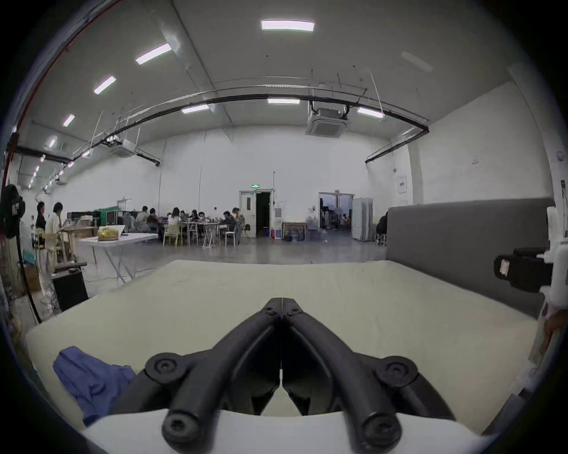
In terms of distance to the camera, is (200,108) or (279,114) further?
(279,114)

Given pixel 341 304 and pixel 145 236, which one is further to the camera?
pixel 145 236

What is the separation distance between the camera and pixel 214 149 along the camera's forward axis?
7.177 meters

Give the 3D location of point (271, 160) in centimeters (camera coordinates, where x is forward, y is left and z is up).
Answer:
(734.8, 60.0, 310.2)

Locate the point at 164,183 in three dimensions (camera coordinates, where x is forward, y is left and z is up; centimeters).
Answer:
(708.4, 614.7, 227.9)

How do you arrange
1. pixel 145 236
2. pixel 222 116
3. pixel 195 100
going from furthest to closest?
1. pixel 222 116
2. pixel 195 100
3. pixel 145 236

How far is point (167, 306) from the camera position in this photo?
22.26 inches

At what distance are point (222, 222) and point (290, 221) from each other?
312.4cm

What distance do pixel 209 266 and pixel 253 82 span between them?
5751mm

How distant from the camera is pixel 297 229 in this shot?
697.7 centimetres

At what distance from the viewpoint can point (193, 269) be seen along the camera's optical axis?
1.103 metres

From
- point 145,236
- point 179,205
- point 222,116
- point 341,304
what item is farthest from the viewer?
point 179,205

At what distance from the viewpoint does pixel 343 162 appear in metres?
7.484

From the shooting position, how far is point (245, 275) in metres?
1.070

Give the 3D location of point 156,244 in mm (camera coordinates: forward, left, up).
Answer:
(4807, 4485, -581)

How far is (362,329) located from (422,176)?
9.218 meters

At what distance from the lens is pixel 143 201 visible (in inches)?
276.28

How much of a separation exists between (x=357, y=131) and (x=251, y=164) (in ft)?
18.349

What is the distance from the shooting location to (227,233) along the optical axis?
5.251 metres

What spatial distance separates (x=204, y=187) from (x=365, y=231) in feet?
24.674

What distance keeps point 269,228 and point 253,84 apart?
5.934m

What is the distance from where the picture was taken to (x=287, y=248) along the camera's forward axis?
5419 mm
